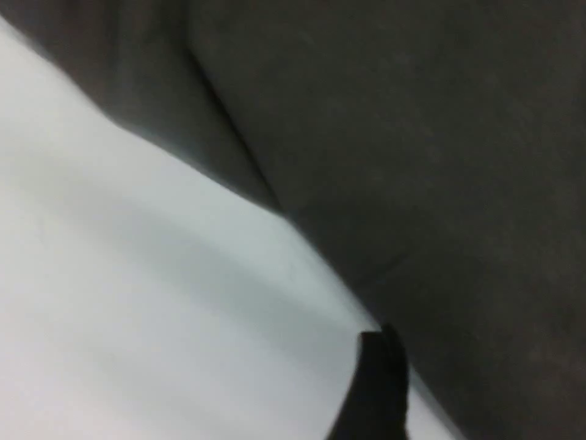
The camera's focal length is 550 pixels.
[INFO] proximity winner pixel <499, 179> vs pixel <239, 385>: Pixel <499, 179>
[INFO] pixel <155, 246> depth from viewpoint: 23.6 cm
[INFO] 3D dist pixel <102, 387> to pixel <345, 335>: 10.9 cm
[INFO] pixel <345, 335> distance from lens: 23.0 cm
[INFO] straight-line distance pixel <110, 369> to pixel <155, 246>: 5.9 cm
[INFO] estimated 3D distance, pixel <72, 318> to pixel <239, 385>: 7.8 cm
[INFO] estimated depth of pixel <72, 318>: 24.4 cm
